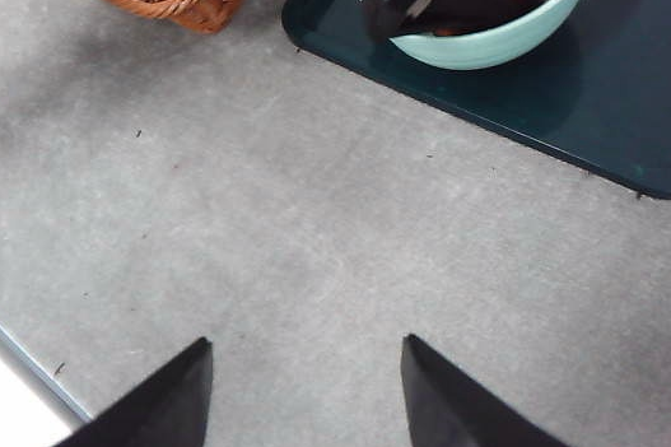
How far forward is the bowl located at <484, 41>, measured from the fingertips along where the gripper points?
~6.7 inches

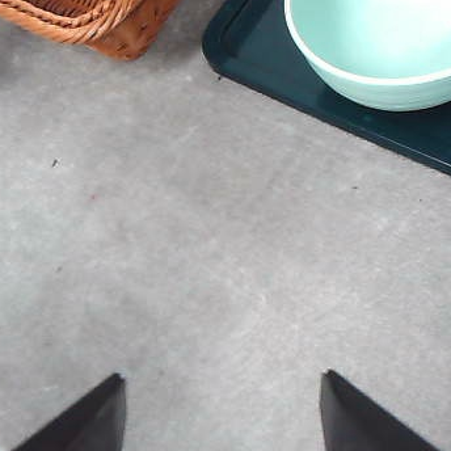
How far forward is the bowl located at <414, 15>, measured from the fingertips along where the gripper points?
~10.3 inches

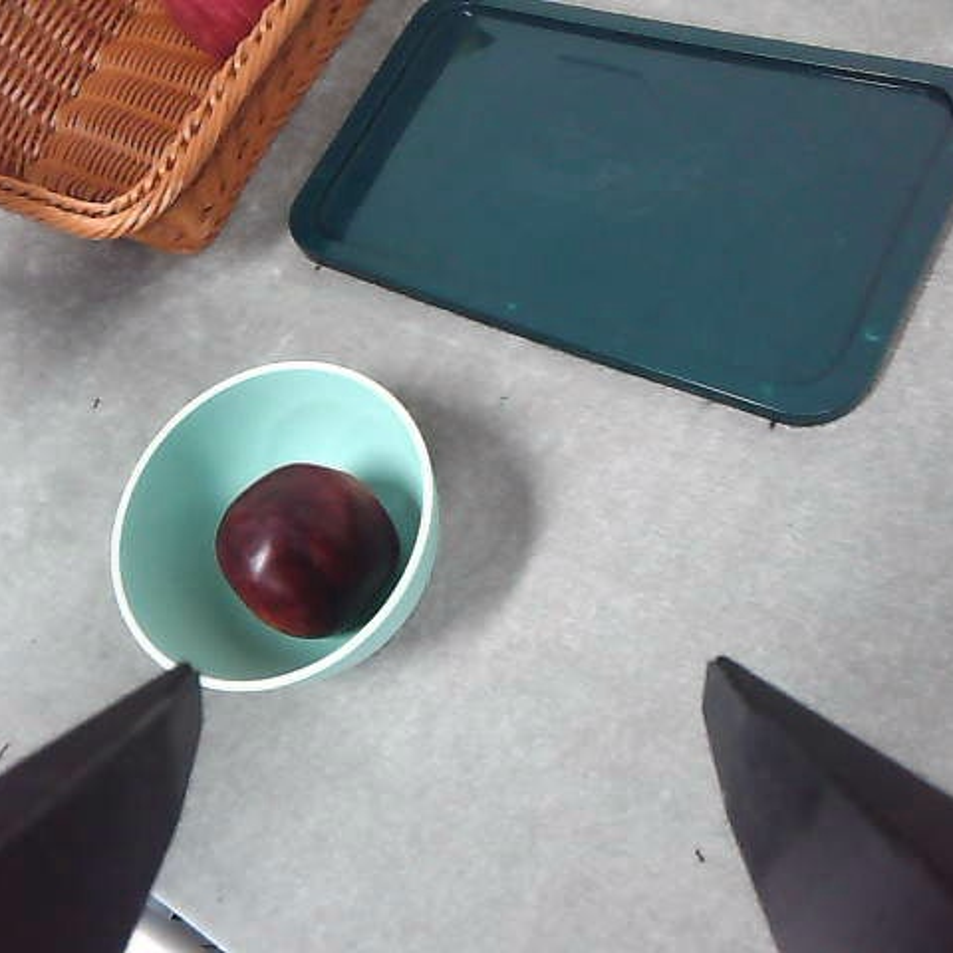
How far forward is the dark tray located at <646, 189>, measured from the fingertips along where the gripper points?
~11.5 inches

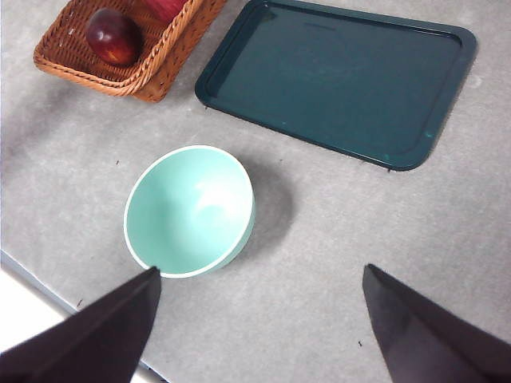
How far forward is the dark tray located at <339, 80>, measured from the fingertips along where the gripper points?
~11.3 inches

